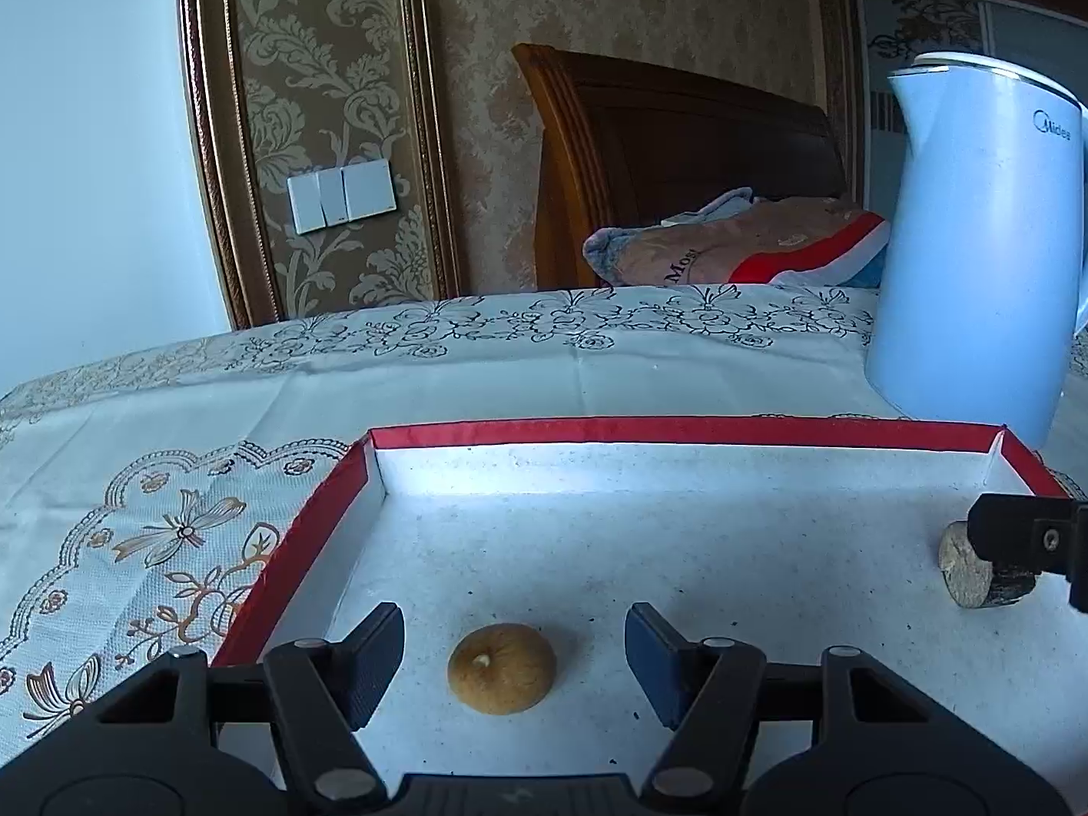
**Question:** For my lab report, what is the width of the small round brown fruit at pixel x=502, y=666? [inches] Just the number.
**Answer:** 1.3

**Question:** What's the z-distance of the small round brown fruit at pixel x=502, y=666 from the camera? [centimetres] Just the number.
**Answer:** 15.7

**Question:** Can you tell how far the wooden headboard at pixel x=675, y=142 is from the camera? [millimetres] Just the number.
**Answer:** 1175

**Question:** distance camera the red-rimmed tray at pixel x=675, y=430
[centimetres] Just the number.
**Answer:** 23.8

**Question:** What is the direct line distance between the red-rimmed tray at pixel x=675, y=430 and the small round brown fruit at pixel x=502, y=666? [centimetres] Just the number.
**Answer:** 13.1

